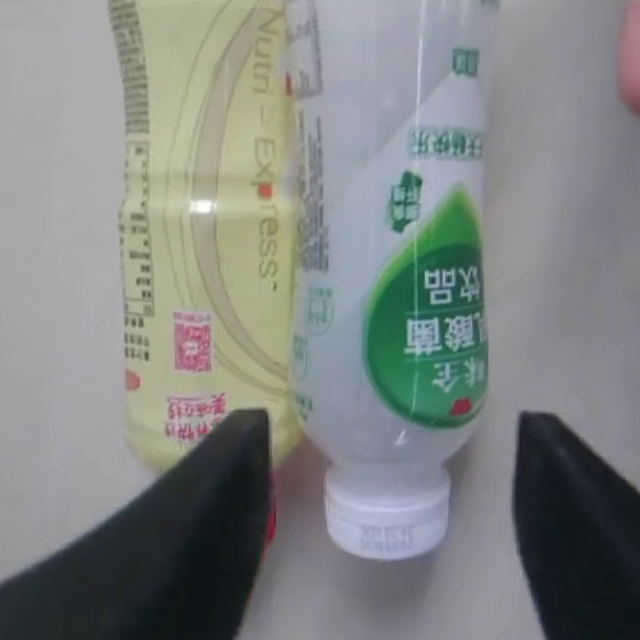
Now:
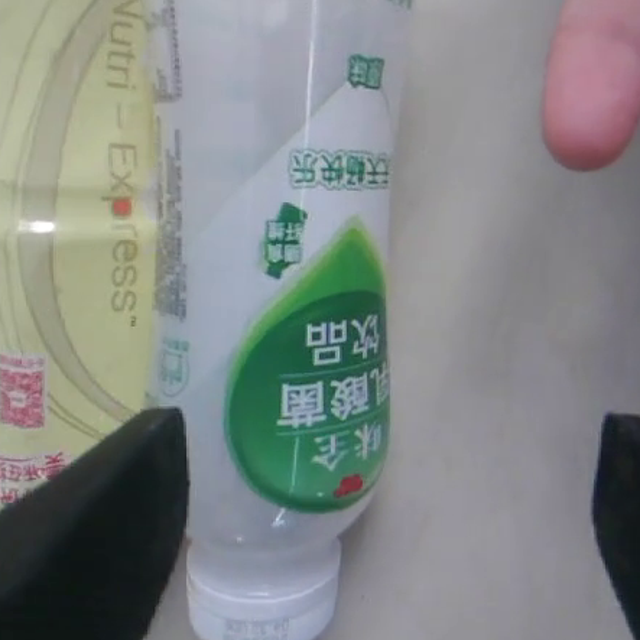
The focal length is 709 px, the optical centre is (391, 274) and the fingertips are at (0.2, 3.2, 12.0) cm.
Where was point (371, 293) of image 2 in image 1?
[473, 247]
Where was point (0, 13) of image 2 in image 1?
[173, 36]
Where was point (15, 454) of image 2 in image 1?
[188, 394]
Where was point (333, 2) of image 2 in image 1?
[440, 7]
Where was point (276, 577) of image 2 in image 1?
[400, 489]
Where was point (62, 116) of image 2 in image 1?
[221, 116]
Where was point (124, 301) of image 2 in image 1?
[268, 269]
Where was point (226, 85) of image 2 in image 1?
[358, 78]
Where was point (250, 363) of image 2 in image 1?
[381, 302]
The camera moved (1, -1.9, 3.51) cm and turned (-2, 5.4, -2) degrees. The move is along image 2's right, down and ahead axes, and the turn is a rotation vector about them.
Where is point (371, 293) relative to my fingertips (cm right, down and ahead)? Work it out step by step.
In image 1: (473, 247)
Lens distortion: small
Without the rotation = (473, 247) rotated by (2, -5.4, 2) degrees = (407, 224)
Parallax in y = 224 - 293 = -69 px
Pixels from centre = 224 - 274 = -50 px
Depth = (focal length × move down - pixels from centre × move ahead) / parallax = (709 × (-1.9) - (-50) × 3.51) / (-69) = (-1347.1 - (-175.5)) / (-69) = -1171.6 / (-69) = 17.0 cm
Right of the camera = (x - centre x) × depth / focal length = (371 - 391) × 17.0 / 709 = -0.5 cm
Down from the camera = (y - centre y) × depth / focal length = (293 - 274) × 17.0 / 709 = 0.5 cm
From the fingertips = (right, down, depth) - fingertips = (-0.5, 0.5, 17.0) - (0.2, 3.2, 12.0) = (-0.7, -2.7, 5.0) cm
If I closed now, would that point be between the fingertips? no
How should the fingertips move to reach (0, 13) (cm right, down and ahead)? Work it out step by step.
In image 1: (173, 36)
Lens distortion: small
Without the rotation = (173, 36) rotated by (2, -5.4, 2) degrees = (103, -10)
Parallax in x = 103 - 0 = 103 px
Pixels from centre = 103 - 391 = -288 px
Depth = (focal length × move right - pixels from centre × move ahead) / parallax = (709 × 1 - (-288) × 3.51) / 103 = (709 - (-1010.88)) / 103 = 1719.88 / 103 = 16.7 cm
Right of the camera ≈ -9.1 cm
Down from the camera ≈ -6.0 cm
From the fingertips = (right, down, depth) - fingertips = (-9.1, -6.0, 16.7) - (0.2, 3.2, 12.0) = (-9.3, -9.2, 4.7) cm
If I closed now, would that point be between the fingertips? no
